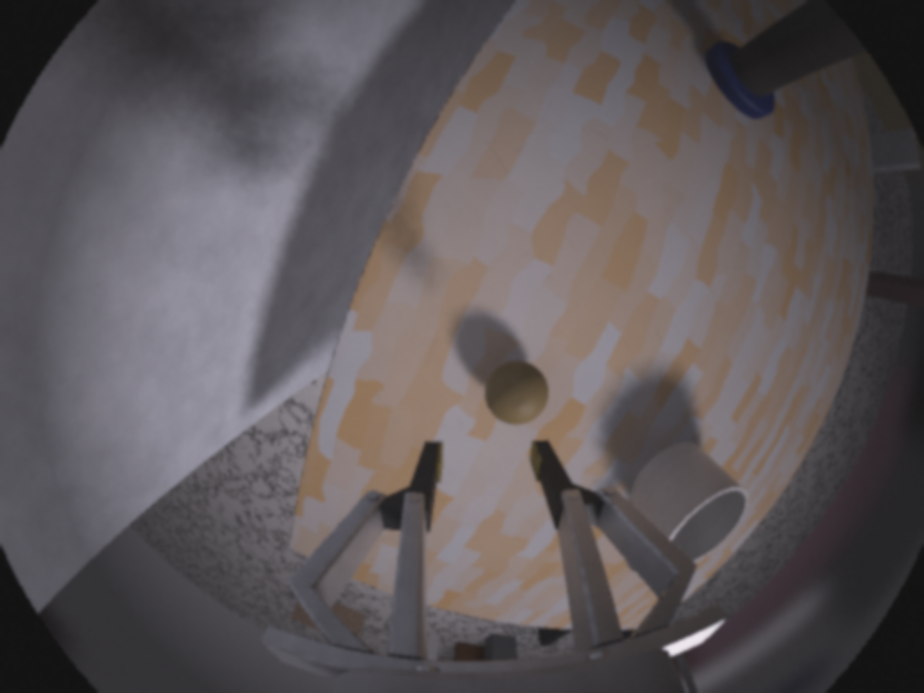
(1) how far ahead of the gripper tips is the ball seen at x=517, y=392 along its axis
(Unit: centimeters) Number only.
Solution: 4.2
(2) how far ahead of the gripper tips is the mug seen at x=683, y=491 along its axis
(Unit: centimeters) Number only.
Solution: 2.4
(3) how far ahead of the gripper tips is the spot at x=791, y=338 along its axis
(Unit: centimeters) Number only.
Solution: 7.3
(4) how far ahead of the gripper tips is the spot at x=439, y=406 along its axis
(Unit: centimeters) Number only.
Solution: 8.5
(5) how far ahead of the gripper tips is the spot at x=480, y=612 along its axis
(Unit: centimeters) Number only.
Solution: 8.4
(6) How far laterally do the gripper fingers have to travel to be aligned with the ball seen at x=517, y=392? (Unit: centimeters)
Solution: right 2.0
